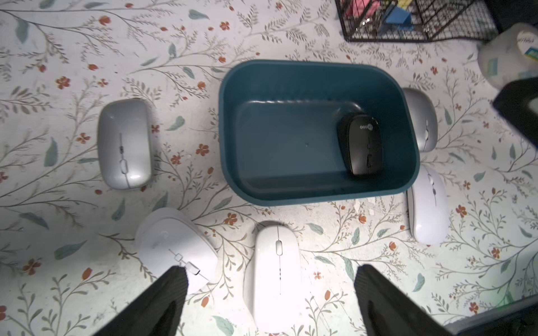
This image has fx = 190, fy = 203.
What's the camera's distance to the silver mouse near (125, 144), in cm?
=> 22.0
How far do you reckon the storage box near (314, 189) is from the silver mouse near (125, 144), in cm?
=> 24.3
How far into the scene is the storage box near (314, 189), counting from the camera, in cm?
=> 26.7
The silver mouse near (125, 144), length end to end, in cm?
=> 10.6
